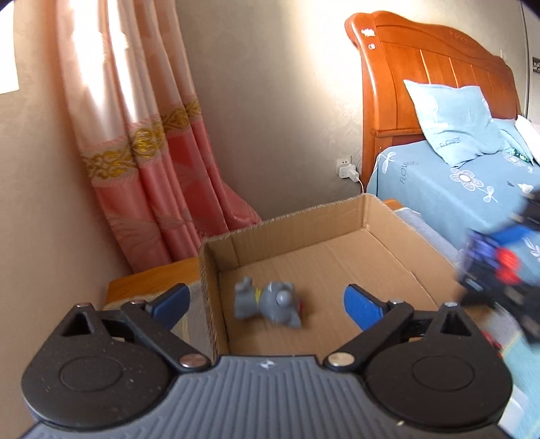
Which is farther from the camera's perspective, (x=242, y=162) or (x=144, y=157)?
(x=242, y=162)

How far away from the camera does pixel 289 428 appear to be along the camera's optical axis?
0.035 m

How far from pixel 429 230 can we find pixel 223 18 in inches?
37.76

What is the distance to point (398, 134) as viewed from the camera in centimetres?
92.4

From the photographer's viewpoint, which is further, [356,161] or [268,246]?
[356,161]

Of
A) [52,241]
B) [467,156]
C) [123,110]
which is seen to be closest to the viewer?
[52,241]

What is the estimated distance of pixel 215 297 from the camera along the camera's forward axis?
27.6cm

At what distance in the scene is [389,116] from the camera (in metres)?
0.876

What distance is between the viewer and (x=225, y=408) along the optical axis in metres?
0.040

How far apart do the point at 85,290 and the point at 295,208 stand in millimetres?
1038

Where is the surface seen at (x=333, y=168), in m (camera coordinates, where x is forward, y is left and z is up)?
(1.174, -0.321, 0.286)

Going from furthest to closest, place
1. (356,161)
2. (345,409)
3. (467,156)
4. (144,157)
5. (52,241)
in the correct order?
(356,161) > (467,156) > (144,157) > (52,241) > (345,409)

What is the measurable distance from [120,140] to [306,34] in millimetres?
877

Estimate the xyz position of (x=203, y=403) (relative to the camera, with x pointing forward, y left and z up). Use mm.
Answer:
(41, 13, -36)

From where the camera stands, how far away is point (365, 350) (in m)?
0.061

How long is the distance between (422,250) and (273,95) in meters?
0.876

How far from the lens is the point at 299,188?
1.182 metres

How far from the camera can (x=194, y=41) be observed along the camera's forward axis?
2.355 ft

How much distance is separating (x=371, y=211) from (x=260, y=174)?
2.568 ft

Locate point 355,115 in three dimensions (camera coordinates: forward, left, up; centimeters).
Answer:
(104.2, -41.3, 52.2)

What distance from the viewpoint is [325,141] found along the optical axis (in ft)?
3.568

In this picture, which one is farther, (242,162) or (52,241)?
(242,162)

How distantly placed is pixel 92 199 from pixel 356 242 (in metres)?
0.471
